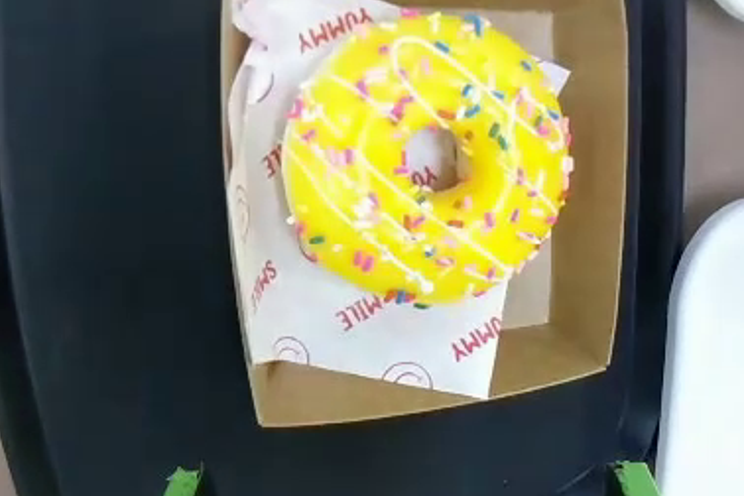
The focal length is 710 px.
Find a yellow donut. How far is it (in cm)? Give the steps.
Pixel: (406, 243)
Opposite edges: (323, 264), (530, 57)
Apparent span = √((530 − 323)² + (264 − 57)²) = 293 px
Physical span ≈ 9.1 cm
Depth = focal length × physical span ÷ apparent span = 710 × 9.1 ÷ 293 = 22.1 cm
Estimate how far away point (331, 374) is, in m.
0.239
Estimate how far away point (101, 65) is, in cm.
20.6
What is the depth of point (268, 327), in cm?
22.8
